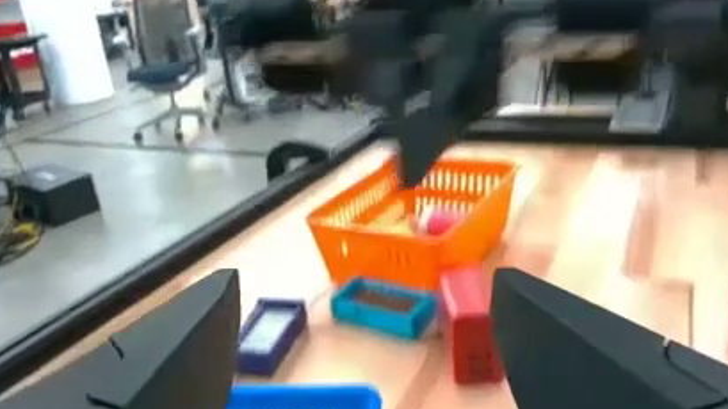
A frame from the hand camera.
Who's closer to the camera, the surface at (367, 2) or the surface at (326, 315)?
surface at (367, 2)
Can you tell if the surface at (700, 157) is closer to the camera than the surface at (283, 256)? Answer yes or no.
no
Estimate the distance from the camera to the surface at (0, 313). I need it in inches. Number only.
85.2
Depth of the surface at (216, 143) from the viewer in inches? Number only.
162.2
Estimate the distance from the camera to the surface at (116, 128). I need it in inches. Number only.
189.1
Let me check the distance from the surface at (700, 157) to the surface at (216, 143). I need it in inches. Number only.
150.1
